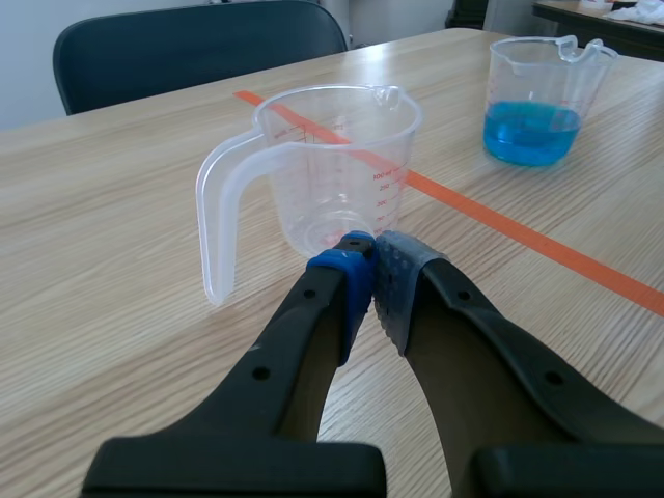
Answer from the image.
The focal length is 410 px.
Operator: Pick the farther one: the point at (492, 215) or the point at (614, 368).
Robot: Between the point at (614, 368) and the point at (492, 215), the one that lies farther from the camera is the point at (492, 215).
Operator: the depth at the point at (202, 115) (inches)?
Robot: The point at (202, 115) sits 18.2 in from the camera.
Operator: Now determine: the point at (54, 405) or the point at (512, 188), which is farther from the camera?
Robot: From the camera's viewpoint, the farther of the point at (54, 405) and the point at (512, 188) is the point at (512, 188).
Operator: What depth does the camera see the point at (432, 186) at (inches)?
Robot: The camera is separated from the point at (432, 186) by 13.2 in.
